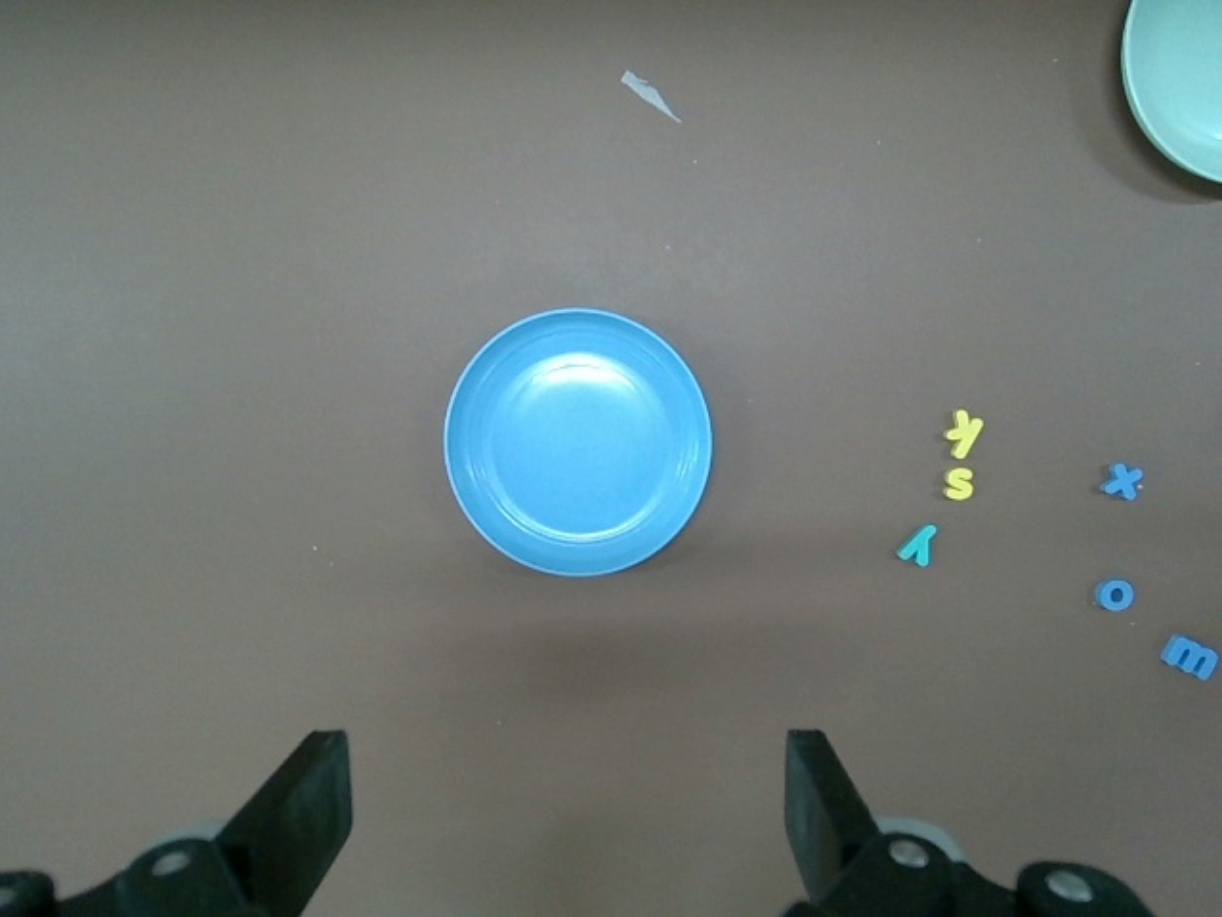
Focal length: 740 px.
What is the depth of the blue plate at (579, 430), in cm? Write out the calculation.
Actual size ≈ 19.8 cm
Opposite edges: (578, 308), (578, 575)
Apparent size = 575 - 308 = 267 px
Distance = focal length × actual size / apparent size = 740 × 19.8 / 267 = 54.9 cm
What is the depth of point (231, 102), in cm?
54.8
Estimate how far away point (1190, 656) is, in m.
0.57
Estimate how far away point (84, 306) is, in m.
0.57
